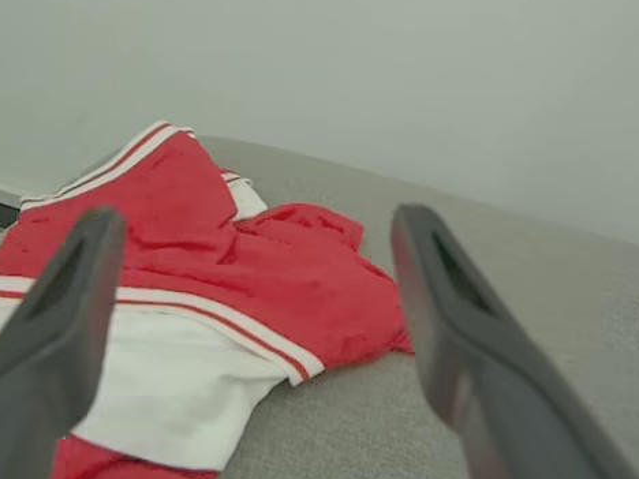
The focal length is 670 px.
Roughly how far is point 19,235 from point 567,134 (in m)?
0.56

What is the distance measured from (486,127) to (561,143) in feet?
0.24

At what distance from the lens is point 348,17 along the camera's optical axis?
678 millimetres

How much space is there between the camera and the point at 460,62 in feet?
2.23

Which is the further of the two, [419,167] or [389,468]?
[419,167]

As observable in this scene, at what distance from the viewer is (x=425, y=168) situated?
74.8 centimetres

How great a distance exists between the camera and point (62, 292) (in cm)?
8.5

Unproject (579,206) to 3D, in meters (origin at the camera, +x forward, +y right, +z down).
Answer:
(0.741, 0.269, -0.036)

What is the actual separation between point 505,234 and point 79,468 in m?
0.30

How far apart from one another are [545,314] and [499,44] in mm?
380

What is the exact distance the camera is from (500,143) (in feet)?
2.36

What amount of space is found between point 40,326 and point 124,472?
17.7cm

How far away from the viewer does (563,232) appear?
0.46m

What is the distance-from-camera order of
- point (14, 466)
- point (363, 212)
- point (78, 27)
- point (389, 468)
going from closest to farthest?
point (14, 466), point (389, 468), point (363, 212), point (78, 27)

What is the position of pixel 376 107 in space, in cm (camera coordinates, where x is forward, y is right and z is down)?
(72.3, 6.0, -14.1)

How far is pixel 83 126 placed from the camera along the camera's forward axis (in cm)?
81.0

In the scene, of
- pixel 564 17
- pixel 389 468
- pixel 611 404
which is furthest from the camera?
pixel 564 17

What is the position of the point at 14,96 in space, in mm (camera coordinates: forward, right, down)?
(806, -388, -178)

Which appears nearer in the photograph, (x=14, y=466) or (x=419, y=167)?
(x=14, y=466)

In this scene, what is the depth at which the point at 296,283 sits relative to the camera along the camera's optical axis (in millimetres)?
308

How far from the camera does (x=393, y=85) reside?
2.317 ft

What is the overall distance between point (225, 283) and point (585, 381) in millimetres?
166
